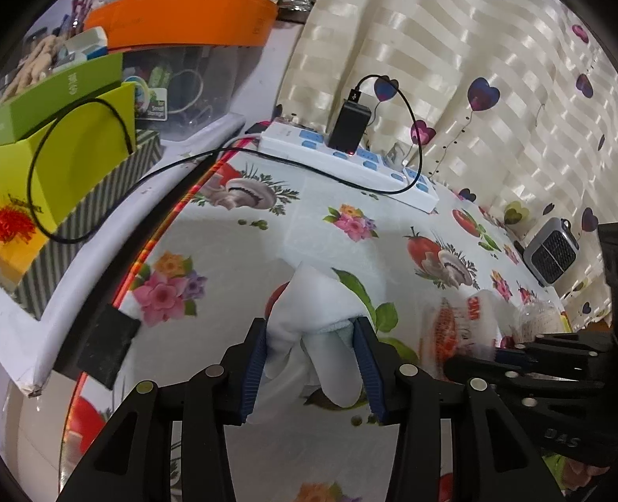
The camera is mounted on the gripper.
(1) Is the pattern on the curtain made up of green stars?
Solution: No, the curtain has heart shapes on it, many of them purple.
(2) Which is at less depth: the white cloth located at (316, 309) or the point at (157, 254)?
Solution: white cloth located at (316, 309)
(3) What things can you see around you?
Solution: I can see a bunched white cloth between gripper fingers, a power strip with a black plug, a black cable, stacked boxes, a clear plastic container, a patterned table cover and a curtain.
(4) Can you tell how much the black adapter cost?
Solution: No, I can't tell its price from what I can see.
